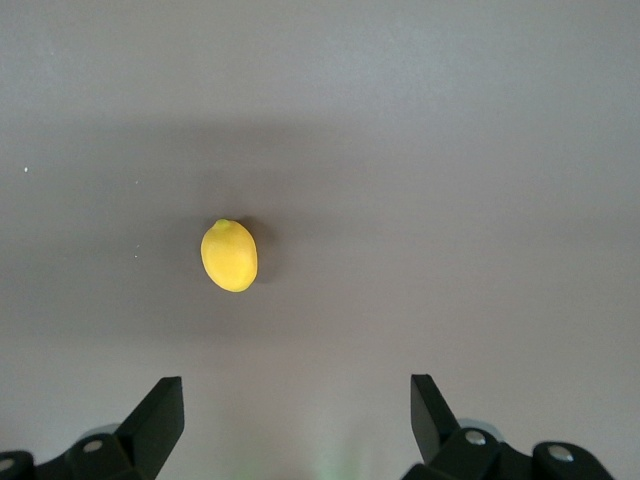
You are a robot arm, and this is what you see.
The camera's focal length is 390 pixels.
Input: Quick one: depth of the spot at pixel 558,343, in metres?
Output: 0.539 metres
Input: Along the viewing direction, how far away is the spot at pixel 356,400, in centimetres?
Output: 57.8 centimetres
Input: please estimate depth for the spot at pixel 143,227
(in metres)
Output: 0.488 metres
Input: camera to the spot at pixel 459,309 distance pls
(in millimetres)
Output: 522 millimetres
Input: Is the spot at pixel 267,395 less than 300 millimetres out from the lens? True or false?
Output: false
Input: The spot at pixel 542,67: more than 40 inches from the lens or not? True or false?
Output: false
